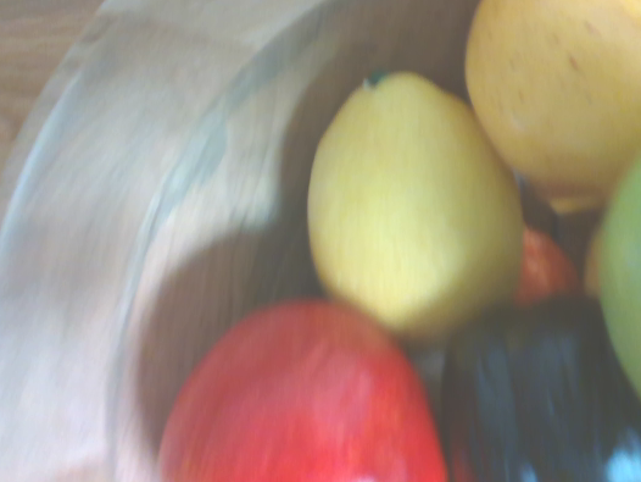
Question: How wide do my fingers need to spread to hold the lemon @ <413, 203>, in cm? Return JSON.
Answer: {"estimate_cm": 6.3}

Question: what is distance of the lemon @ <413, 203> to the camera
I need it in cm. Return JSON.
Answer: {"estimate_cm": 20.6}

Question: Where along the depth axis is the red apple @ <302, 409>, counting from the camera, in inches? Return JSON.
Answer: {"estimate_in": 7.2}

